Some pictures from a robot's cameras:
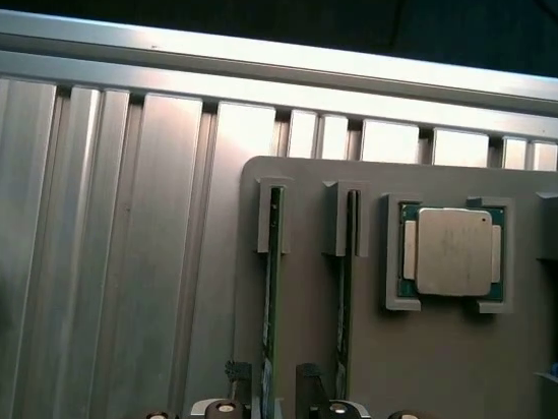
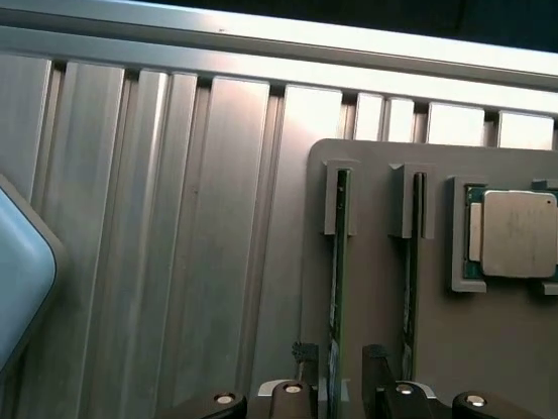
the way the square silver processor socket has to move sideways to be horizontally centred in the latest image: left.
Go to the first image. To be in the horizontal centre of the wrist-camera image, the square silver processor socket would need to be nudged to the left.
